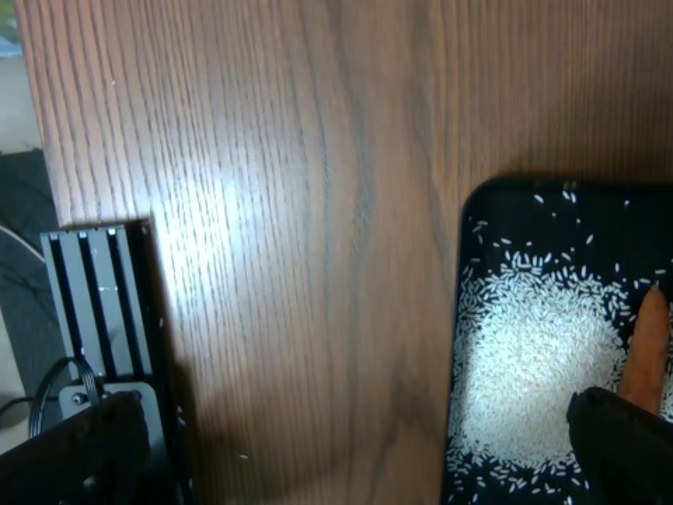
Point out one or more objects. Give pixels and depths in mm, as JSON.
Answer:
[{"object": "black tray", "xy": [491, 223], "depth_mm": 290}]

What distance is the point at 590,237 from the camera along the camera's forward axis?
0.28m

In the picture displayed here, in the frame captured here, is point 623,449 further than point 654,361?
No

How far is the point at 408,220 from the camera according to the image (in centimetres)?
29.8

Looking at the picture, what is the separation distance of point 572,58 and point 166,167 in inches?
10.51

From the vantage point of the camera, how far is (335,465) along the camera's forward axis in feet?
1.11

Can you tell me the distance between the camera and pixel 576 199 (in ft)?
0.92

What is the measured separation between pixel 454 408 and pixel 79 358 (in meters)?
0.26

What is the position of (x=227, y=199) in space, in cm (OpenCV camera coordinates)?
(-7.2, -3.5, 30.7)

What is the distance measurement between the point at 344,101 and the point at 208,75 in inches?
3.50

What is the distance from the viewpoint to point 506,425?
314 mm

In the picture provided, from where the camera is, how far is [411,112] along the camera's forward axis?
28.5 cm

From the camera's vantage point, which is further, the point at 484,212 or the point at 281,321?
the point at 281,321

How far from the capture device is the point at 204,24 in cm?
28.8

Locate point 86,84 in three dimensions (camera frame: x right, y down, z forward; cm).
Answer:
(-16.3, -11.0, 30.2)

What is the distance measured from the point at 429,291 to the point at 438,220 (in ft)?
0.16

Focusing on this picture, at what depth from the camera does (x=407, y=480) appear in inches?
13.15
